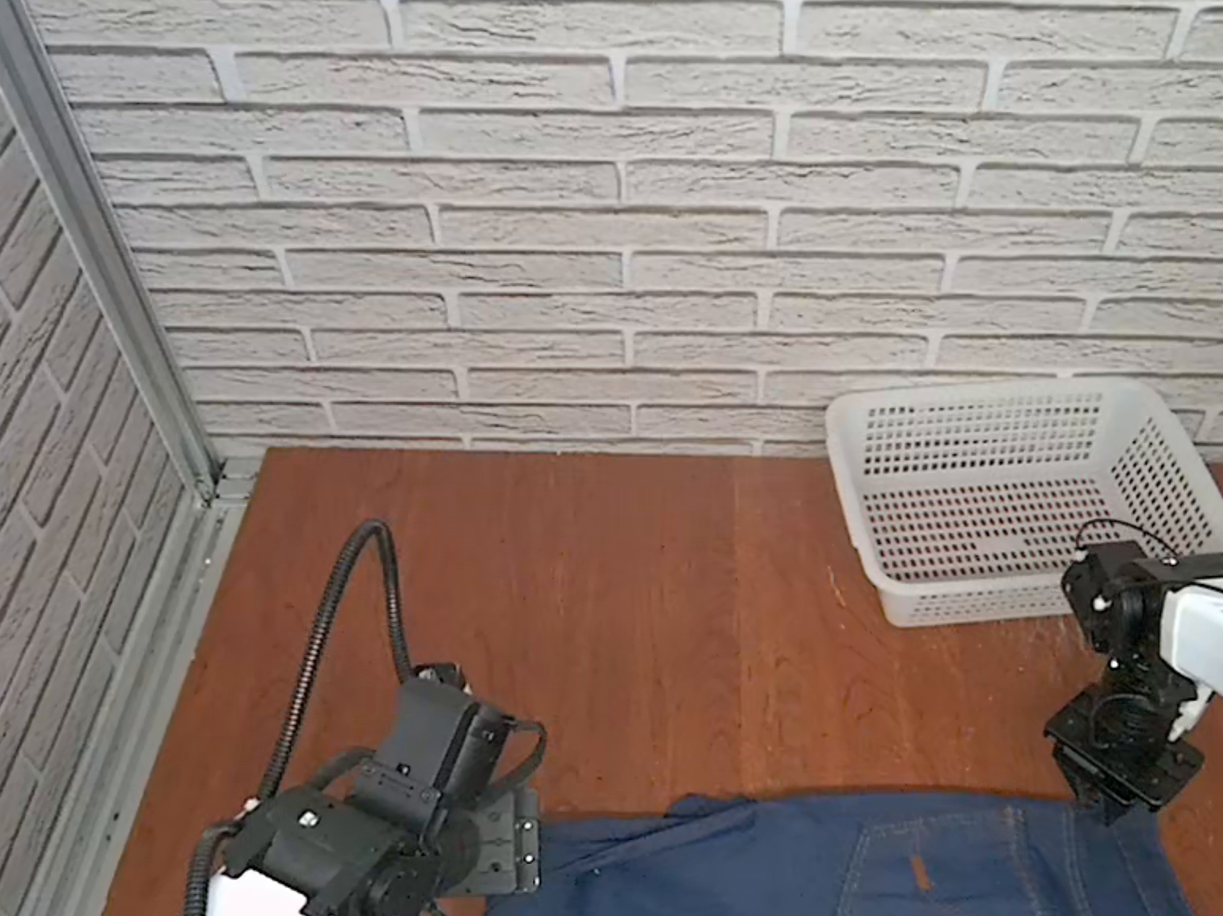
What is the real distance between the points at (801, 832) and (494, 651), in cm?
35.8
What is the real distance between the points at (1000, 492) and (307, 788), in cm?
86.2
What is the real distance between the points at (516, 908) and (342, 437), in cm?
62.5
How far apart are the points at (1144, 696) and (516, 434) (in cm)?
72.9
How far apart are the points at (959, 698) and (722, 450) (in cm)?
39.9
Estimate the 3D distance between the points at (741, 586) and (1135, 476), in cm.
43.3
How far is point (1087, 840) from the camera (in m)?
0.935
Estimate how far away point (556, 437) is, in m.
1.255
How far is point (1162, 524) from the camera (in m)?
1.152
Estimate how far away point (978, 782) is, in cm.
102.2
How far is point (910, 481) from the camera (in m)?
1.242
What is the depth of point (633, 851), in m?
0.869
